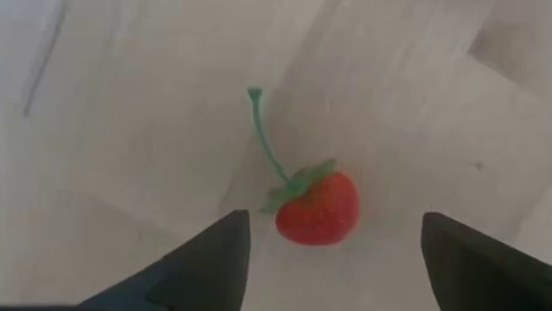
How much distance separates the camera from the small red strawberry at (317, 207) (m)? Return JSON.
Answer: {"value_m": 0.117}
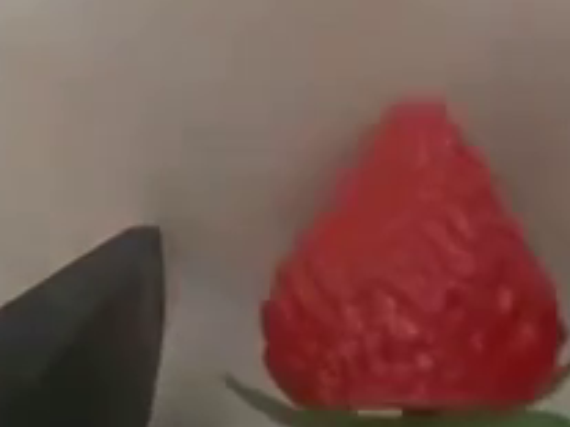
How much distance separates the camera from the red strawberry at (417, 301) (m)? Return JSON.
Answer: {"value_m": 0.095}
